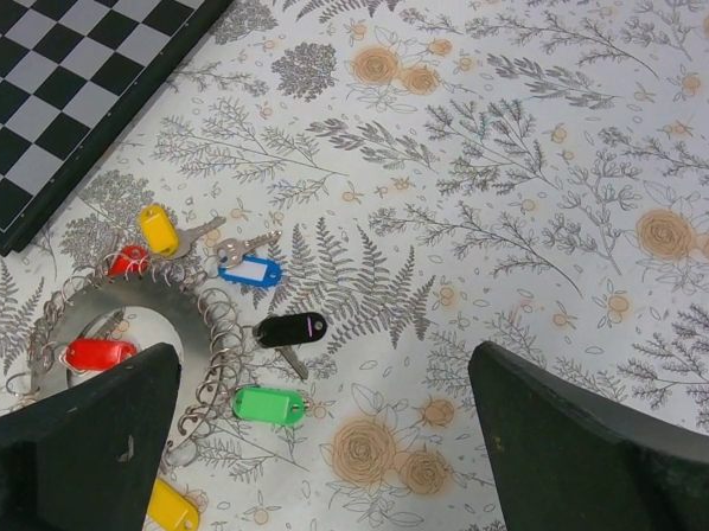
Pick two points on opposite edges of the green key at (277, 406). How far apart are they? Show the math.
True span ≈ 5.0 cm
Edge pixels: (233, 401), (305, 410)
Span in the image = sqrt((305 - 233)^2 + (410 - 401)^2) = 73 px
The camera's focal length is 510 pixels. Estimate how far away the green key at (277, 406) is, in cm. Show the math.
Depth = focal length * true span / span in the image = 510 * 5.0 / 73 = 34.9 cm
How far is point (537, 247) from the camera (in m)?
0.37
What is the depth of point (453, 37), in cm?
43.9
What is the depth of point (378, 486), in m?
0.33
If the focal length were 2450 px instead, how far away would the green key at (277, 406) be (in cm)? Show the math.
Depth = focal length * true span / span in the image = 2450 * 5.0 / 73 = 167.8 cm
